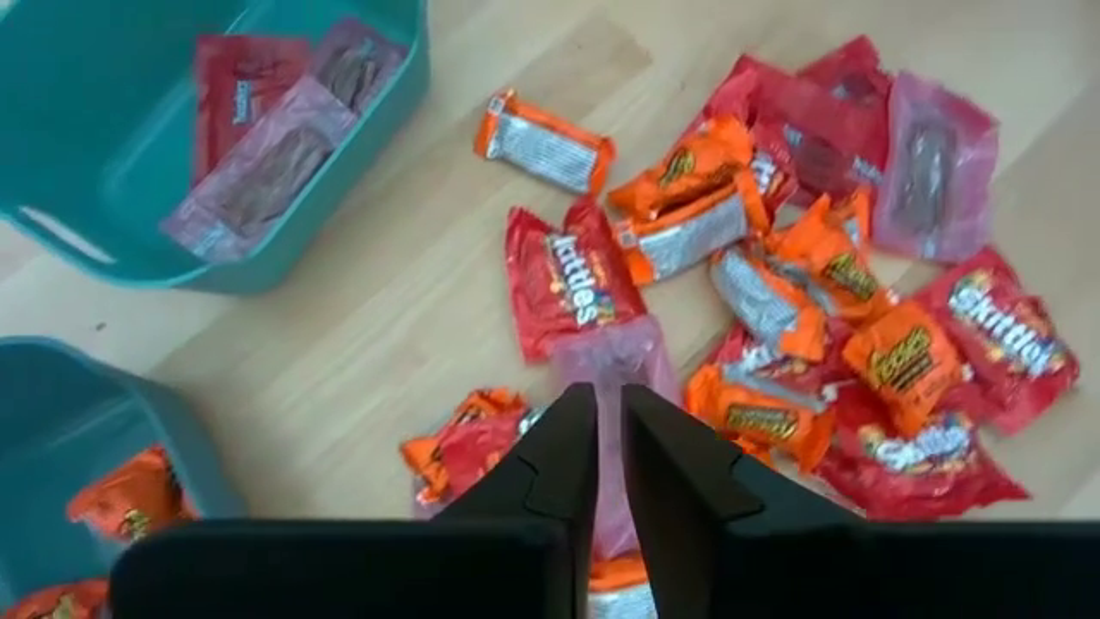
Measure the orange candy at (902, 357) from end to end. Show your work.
True size ~ 4.7 cm
Edge pixels: (876, 322), (936, 401)
Apparent size = sqrt((936 - 876)**2 + (401 - 322)**2) = 99 px
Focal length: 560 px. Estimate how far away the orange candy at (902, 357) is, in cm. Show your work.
Depth = focal length * true size / apparent size = 560 * 4.7 / 99 = 26.6 cm
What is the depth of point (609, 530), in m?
0.28
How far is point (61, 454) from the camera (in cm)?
27.8
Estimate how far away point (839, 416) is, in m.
0.27
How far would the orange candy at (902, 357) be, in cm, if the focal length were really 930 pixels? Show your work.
Depth = focal length * true size / apparent size = 930 * 4.7 / 99 = 44.2 cm
